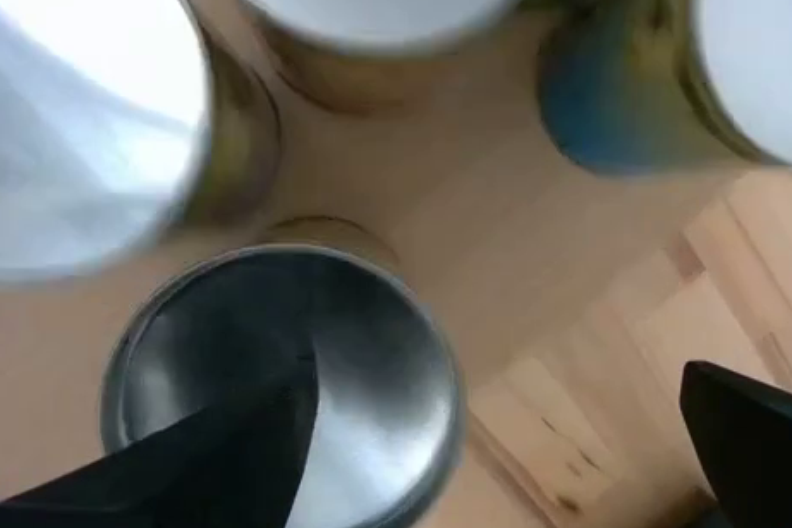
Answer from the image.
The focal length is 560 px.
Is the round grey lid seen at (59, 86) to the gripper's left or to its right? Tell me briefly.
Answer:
Left, I think.
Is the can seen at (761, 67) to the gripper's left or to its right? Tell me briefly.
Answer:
Right, I think.
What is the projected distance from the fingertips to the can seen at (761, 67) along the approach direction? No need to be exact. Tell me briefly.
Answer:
Roughly 3 cm ahead of the tips.
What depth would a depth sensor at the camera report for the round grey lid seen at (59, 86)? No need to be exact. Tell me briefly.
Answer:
Close to 10 cm.
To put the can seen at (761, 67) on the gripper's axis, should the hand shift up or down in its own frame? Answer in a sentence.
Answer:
Shift up.
